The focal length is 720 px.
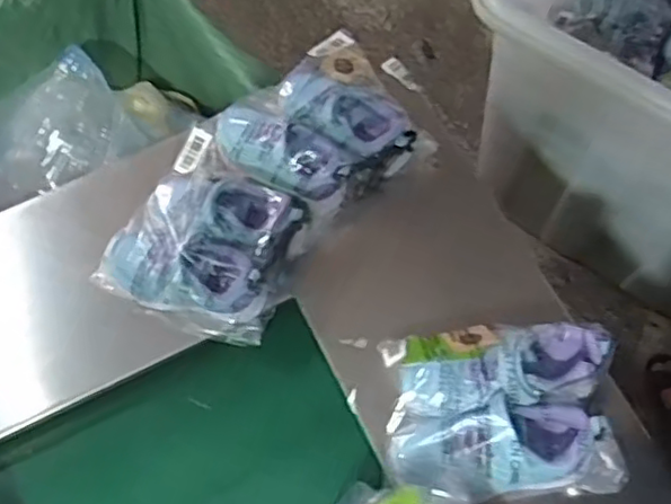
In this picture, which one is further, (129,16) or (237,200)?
(129,16)

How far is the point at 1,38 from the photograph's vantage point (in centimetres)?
108.6

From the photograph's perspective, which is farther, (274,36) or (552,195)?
(274,36)

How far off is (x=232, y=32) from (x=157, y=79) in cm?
50.5

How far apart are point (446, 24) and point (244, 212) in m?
1.305

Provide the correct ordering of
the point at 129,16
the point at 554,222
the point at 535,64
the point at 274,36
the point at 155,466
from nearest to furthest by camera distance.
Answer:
1. the point at 155,466
2. the point at 535,64
3. the point at 129,16
4. the point at 554,222
5. the point at 274,36

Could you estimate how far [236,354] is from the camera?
76.4 centimetres

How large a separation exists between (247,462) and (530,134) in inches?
31.61

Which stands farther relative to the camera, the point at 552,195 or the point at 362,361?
the point at 552,195

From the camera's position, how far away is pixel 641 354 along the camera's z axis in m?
1.495

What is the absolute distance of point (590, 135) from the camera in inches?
45.44

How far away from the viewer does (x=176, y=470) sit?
74.0 cm

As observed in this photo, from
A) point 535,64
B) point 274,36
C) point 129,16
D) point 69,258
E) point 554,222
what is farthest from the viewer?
point 274,36

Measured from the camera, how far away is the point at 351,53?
83.8cm

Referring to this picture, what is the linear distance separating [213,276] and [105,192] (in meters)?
0.194

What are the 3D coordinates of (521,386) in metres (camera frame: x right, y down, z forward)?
(0.168, 0.121, 0.651)

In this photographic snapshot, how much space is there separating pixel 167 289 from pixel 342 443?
0.798 ft

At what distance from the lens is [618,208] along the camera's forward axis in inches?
50.50

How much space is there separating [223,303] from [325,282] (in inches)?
4.64

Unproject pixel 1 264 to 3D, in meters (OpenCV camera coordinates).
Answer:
(-0.382, 0.014, 0.818)

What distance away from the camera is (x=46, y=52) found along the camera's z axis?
1.165 meters

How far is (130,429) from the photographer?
0.748 m

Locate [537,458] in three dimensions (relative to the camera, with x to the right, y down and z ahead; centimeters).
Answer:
(17.8, 18.2, 63.4)
